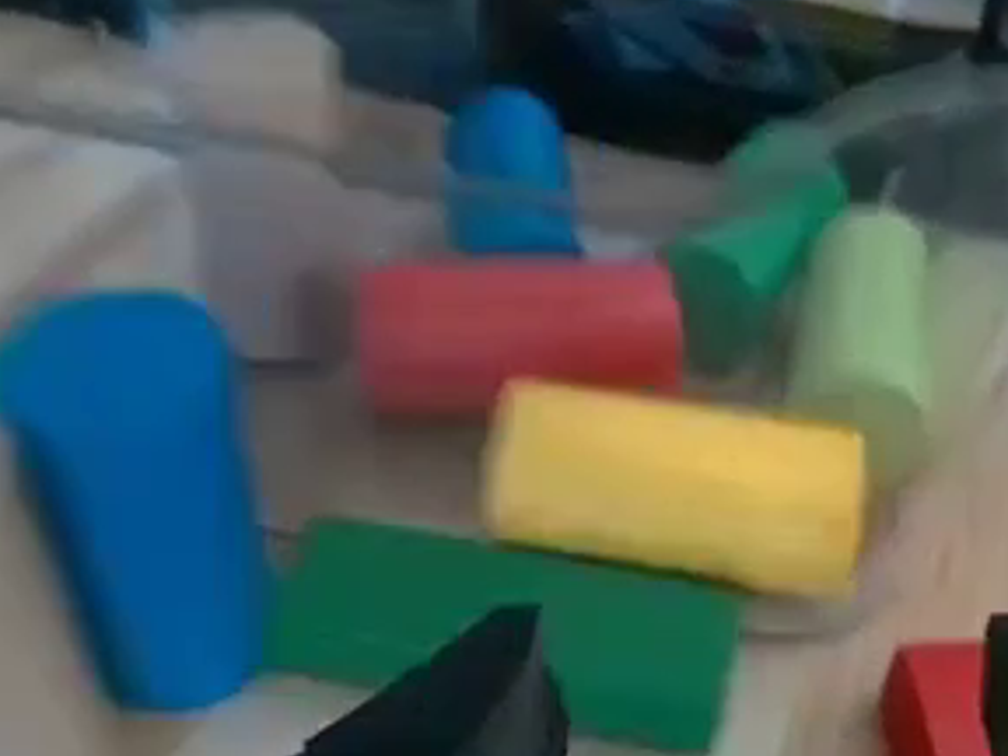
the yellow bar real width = 28 mm
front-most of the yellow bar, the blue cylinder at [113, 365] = the blue cylinder
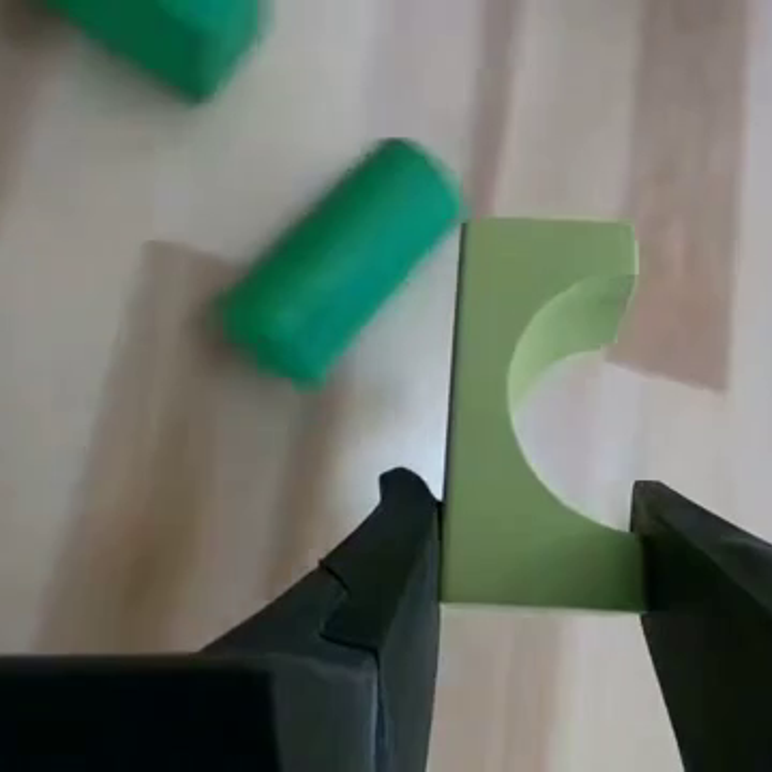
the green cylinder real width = 26 mm
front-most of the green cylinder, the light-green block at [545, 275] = the light-green block
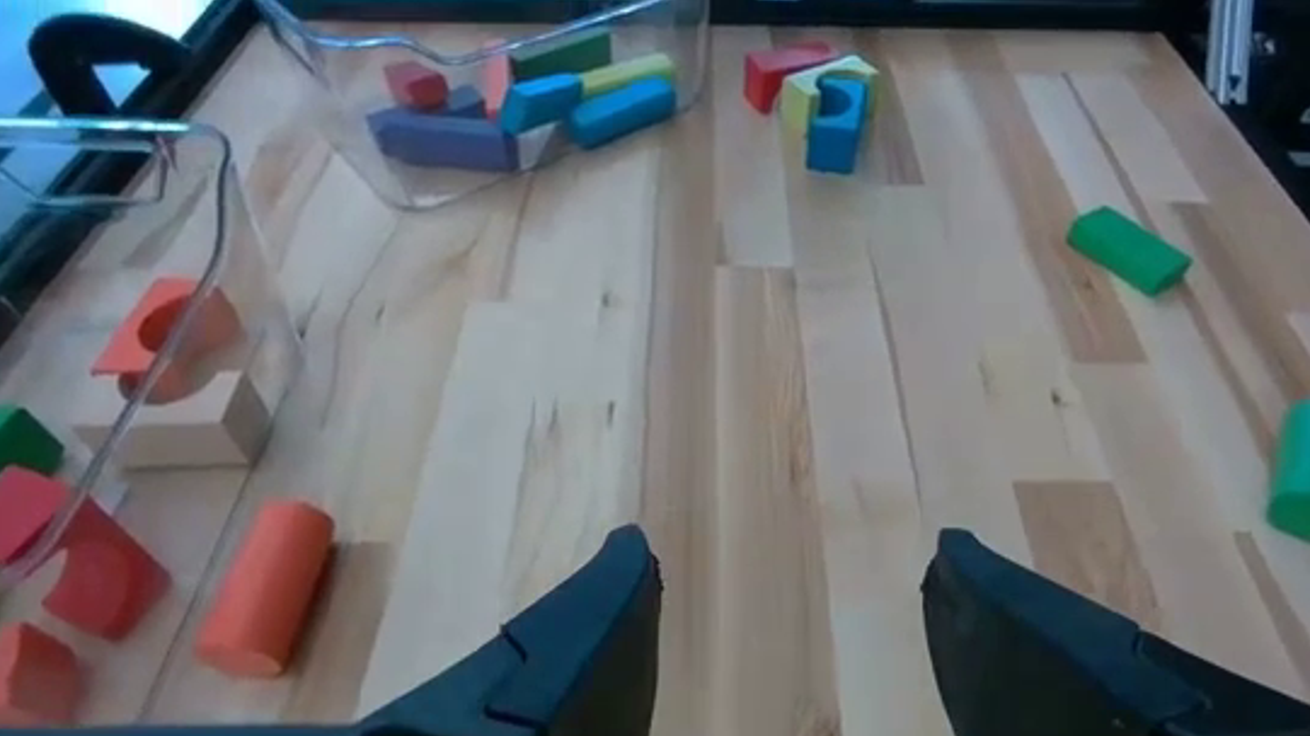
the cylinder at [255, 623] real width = 30 mm
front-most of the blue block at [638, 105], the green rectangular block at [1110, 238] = the green rectangular block
